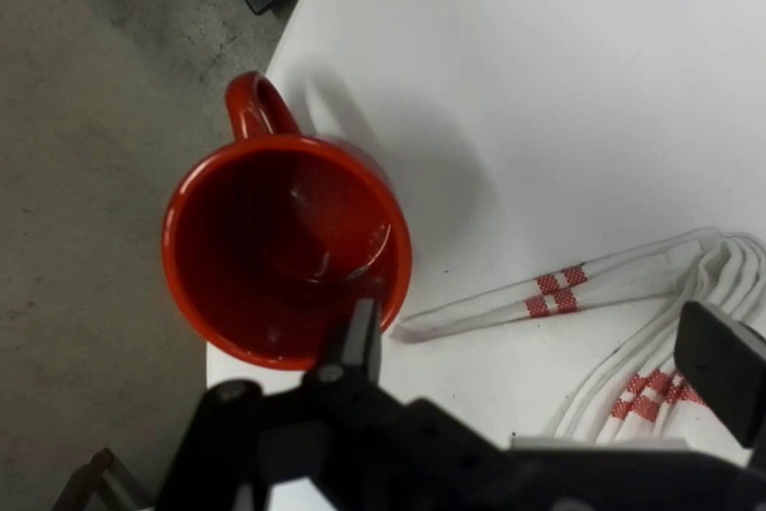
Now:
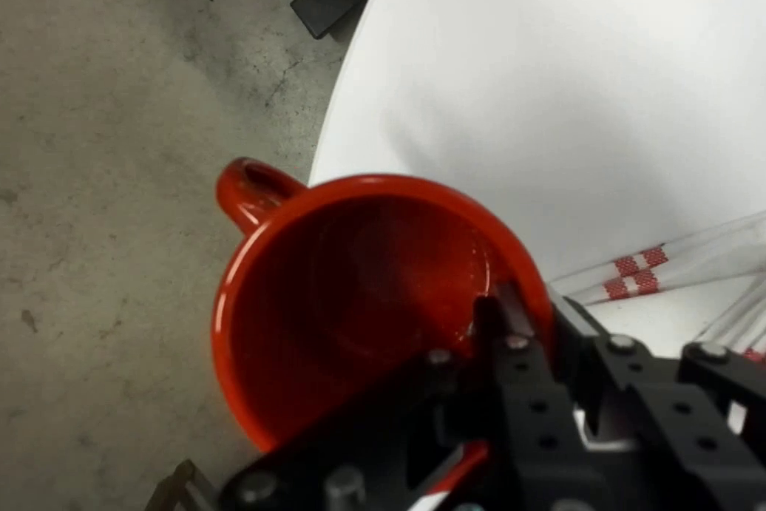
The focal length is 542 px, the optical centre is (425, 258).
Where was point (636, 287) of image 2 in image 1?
[555, 305]
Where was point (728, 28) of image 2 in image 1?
[653, 58]
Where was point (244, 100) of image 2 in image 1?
[176, 73]
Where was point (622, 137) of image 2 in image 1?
[549, 157]
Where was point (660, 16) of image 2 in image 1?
[590, 41]
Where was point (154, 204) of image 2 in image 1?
[74, 178]
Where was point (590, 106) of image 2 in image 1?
[519, 124]
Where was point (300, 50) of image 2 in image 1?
[239, 25]
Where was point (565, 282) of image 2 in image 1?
[491, 297]
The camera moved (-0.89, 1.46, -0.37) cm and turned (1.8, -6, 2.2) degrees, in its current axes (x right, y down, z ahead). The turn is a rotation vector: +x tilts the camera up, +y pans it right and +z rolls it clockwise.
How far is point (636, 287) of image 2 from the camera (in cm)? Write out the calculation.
Same point in image 1: (555, 305)
Lens distortion: small
Without the rotation = (555, 305) rotated by (-1.8, 6, -2.2) degrees = (619, 318)
Disparity in y = 318 - 287 = 31 px
Pixels from centre = 318 - 258 = 60 px
Depth = (focal length × move down - pixels from centre × move ahead) / disparity = (542 × 1.46 - 60 × (-0.37)) / 31 = (791.32 - (-22.2)) / 31 = 813.52 / 31 = 26.2 cm
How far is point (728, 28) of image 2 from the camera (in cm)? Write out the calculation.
Same point in image 1: (653, 58)
Lens distortion: small
Without the rotation = (653, 58) rotated by (-1.8, 6, -2.2) degrees = (712, 58)
Disparity in y = 58 - 28 = 30 px
Pixels from centre = 58 - 258 = -200 px
Depth = (focal length × move down - pixels from centre × move ahead) / disparity = (542 × 1.46 - (-200) × (-0.37)) / 30 = (791.32 - 74) / 30 = 717.32 / 30 = 23.9 cm
